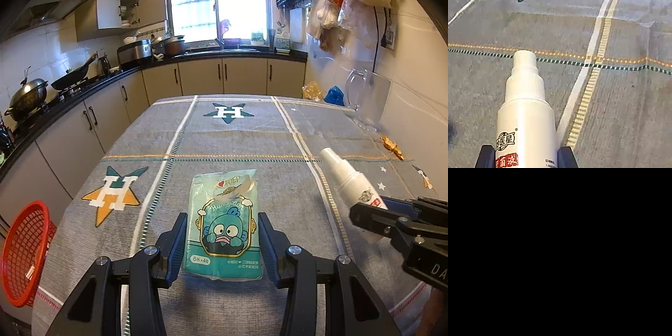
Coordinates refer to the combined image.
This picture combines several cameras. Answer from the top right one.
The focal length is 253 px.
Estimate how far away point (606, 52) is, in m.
0.229
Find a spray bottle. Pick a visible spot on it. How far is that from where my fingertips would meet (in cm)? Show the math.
Where the fingertips would meet: pixel (526, 156), depth ≈ 12.9 cm
Spray bottle: pixel (527, 153), depth ≈ 10.6 cm
Forward = object depth - fingertip depth = 10.6 - 12.9 = -2.3 cm
Right of the fingertips ≈ 0.1 cm
Down from the fingertips ≈ -0.8 cm
Straight-line distance = √(forward² + right² + down²) = √((-2.3)² + 0.1² + (-0.8)²) = 2.4 cm
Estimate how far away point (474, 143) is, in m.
0.194
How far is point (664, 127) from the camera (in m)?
0.161
